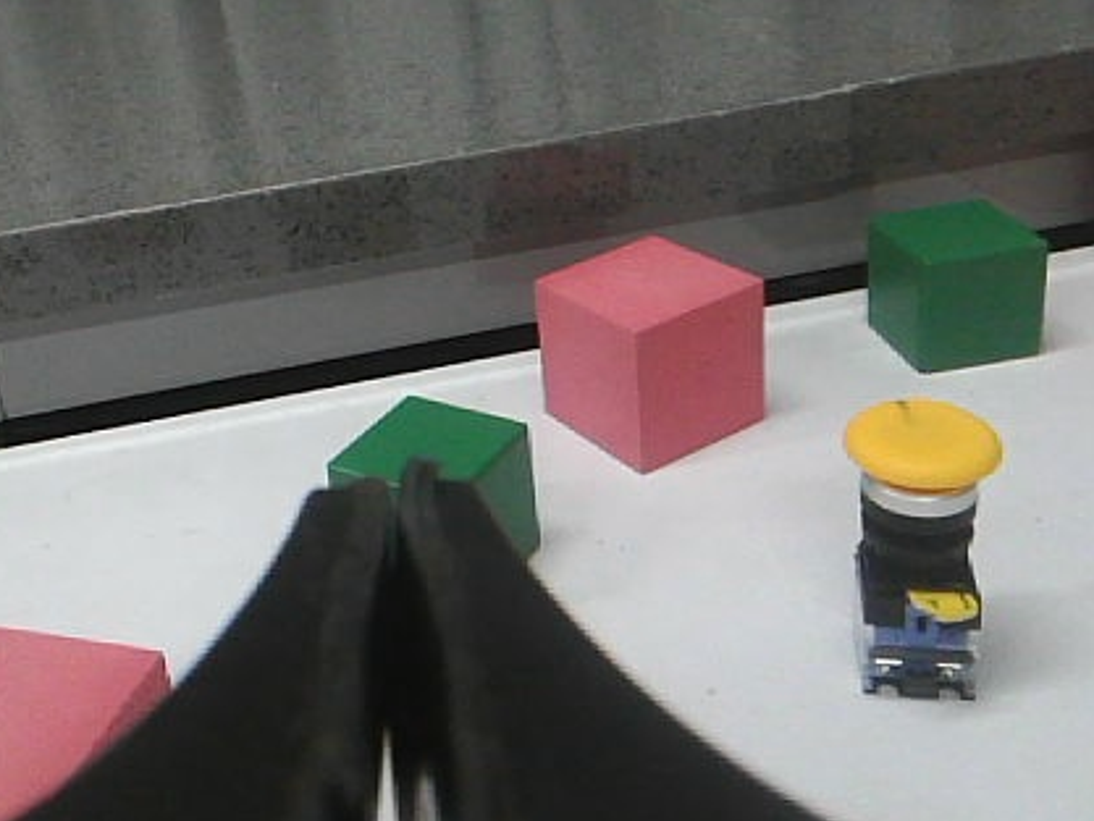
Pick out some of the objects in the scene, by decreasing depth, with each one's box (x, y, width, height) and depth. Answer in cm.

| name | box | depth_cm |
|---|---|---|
| green cube | [868, 199, 179, 173] | 49.1 |
| red box | [535, 236, 228, 236] | 45.3 |
| green cube | [328, 396, 212, 160] | 40.7 |

